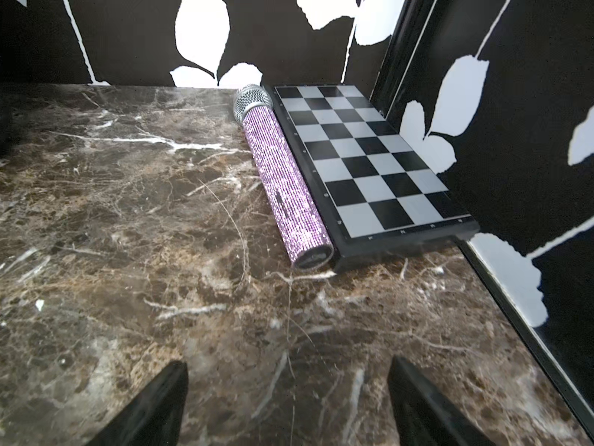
nearer item, the surface at 383,284 vs the surface at 467,90 = the surface at 383,284
distance camera to the surface at 416,147 = 16.4 in
Euclidean distance the surface at 72,423 to the surface at 330,94 = 15.8 in
lens-to-surface at 100,228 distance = 8.3 in
depth reading for the surface at 330,94 = 14.4 in
the surface at 72,423 range from camera = 5.2 in
